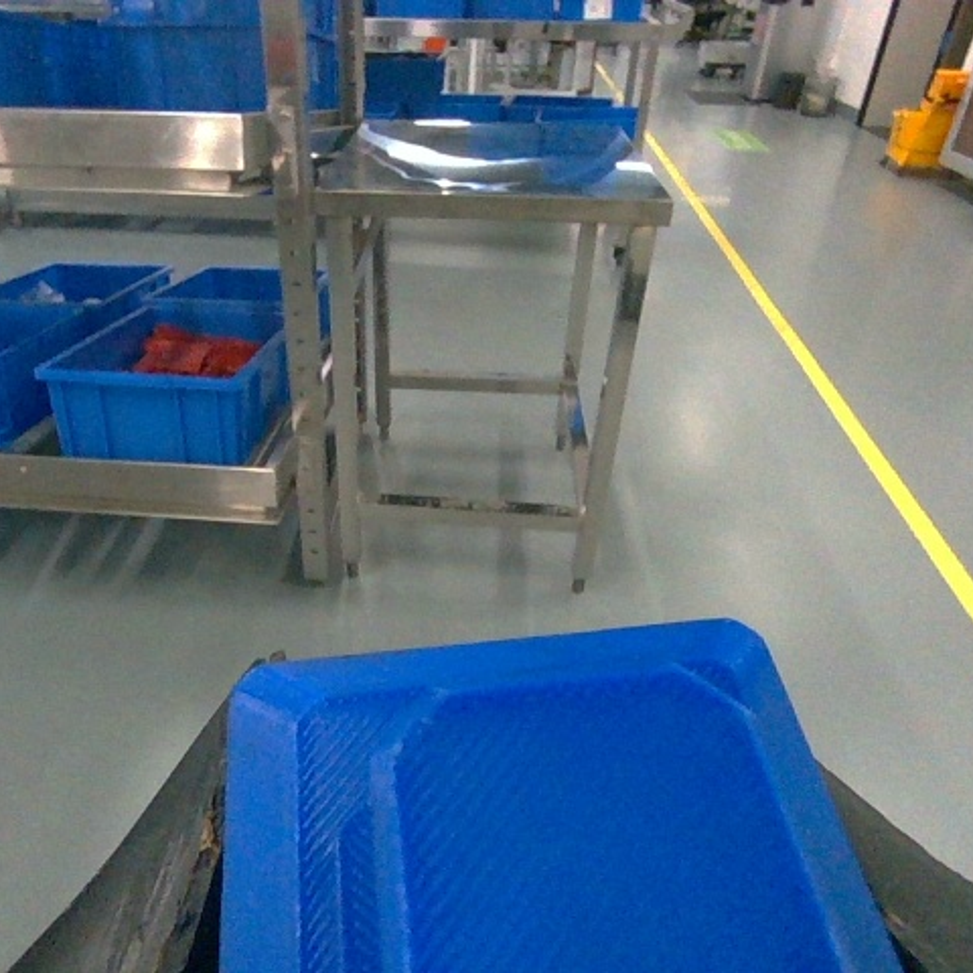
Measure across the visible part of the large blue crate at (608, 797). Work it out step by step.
Physical size ≈ 4.8 cm
Opposite edges: (228, 797), (828, 797)
Size in the image = 828 − 228 = 600 px
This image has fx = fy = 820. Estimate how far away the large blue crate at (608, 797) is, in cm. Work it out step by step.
Distance from the camera = focal length × physical size ÷ size in the image = 820 × 4.8 ÷ 600 = 6.6 cm
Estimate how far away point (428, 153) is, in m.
1.487
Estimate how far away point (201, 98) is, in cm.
148.8
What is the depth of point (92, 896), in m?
0.067
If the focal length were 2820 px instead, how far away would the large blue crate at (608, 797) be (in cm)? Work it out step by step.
Distance from the camera = focal length × physical size ÷ size in the image = 2820 × 4.8 ÷ 600 = 22.6 cm
